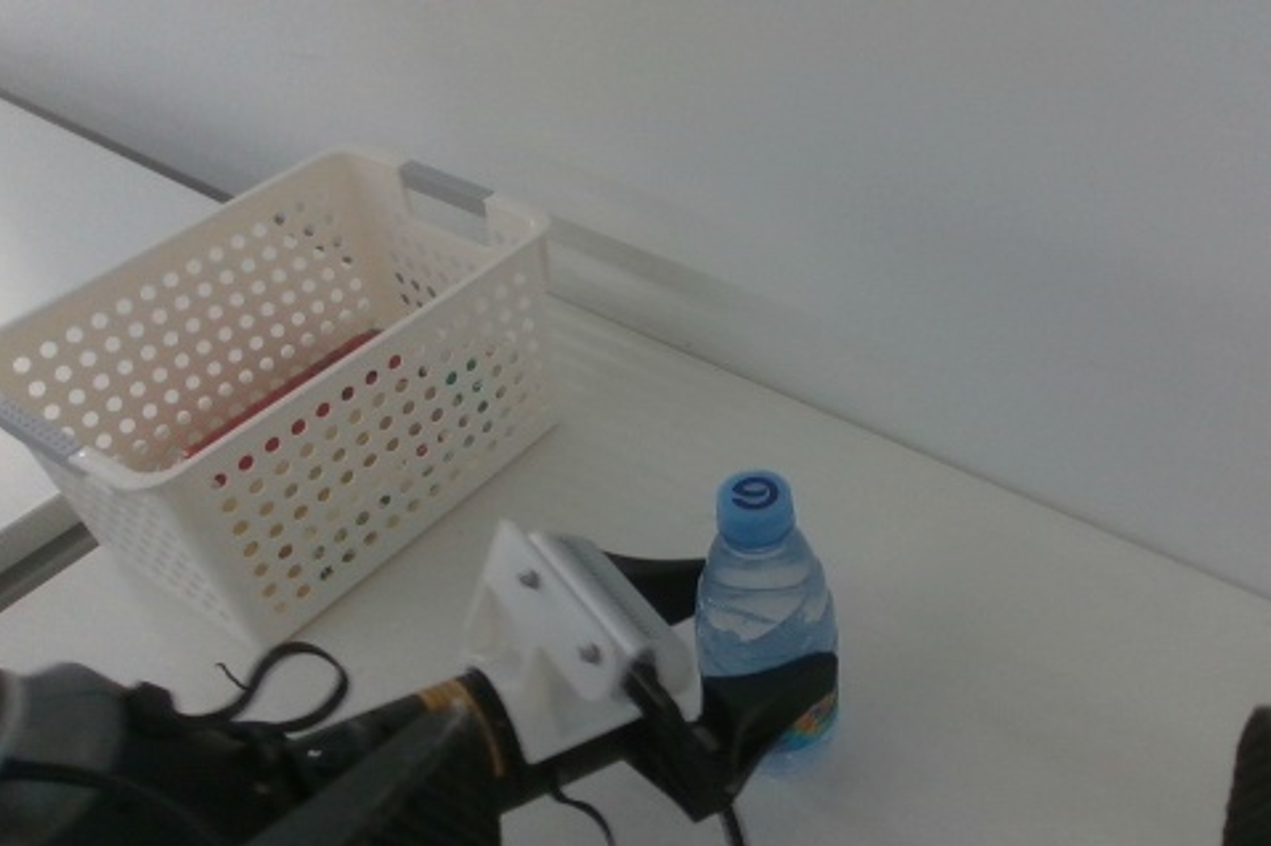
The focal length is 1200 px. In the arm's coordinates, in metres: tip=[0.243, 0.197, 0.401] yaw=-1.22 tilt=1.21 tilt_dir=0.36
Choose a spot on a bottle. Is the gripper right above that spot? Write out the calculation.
Bottle: at (762, 598)
Spot straight below the gripper: below the picture
Error right in the picture ~ -0.028 m
Error up in the picture ~ 0.273 m
Picture right, in the arm's axes = (cos(yaw), sin(yaw)) = (cos(-1.22), sin(-1.22)) = (0.344, -0.939)
Picture up, in the arm's axes = (-sin(yaw), cos(yaw)) = (0.939, 0.344)
Move = error right * picture right + error up * picture up = -0.028 * (0.344, -0.939) + 0.273 * (0.939, 0.344) = (0.247, 0.120) m
New position = tip + move = (0.243, 0.197) + (0.247, 0.120) = (0.490, 0.317) m
Length of the move = sqrt(0.247**2 + 0.120**2) = 0.275 m
Lined up (within 0.02 m)? 0.275 >= 0.02, so no
